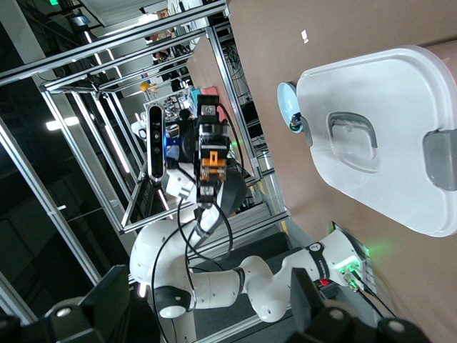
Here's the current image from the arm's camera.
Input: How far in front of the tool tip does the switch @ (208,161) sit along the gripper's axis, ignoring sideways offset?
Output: 0.227 meters
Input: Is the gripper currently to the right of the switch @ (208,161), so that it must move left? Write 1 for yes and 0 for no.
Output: 1
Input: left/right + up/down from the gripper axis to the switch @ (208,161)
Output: left 0.017 meters, up 0.049 meters
